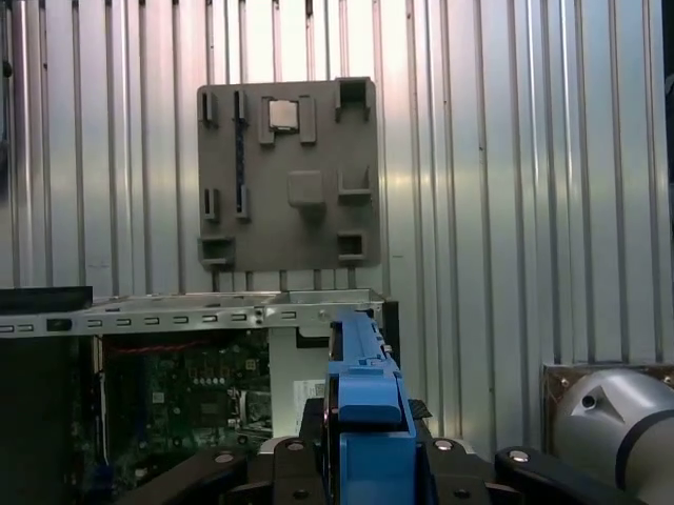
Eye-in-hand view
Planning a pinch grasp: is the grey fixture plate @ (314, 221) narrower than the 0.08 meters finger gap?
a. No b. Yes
a
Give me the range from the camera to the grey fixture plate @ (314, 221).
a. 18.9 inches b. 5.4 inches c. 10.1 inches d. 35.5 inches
a
